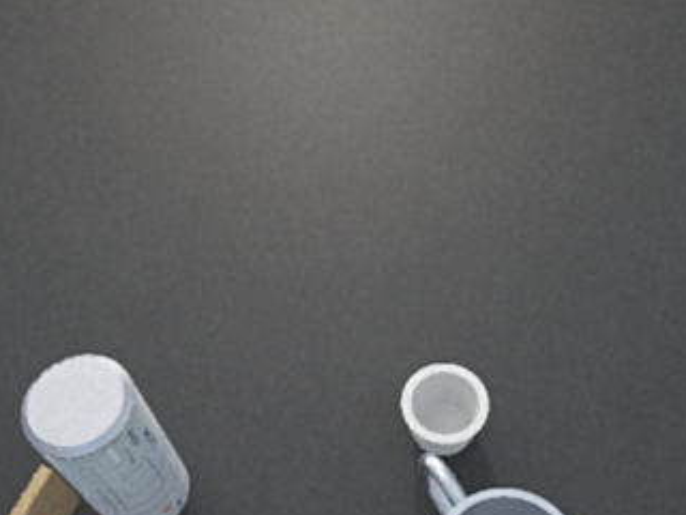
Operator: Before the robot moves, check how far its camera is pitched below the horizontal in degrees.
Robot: 56
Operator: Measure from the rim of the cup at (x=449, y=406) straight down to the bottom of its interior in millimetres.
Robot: 33
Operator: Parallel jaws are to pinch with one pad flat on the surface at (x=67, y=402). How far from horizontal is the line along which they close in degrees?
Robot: 90
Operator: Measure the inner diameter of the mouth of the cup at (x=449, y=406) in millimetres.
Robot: 41
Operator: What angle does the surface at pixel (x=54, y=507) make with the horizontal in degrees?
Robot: 90
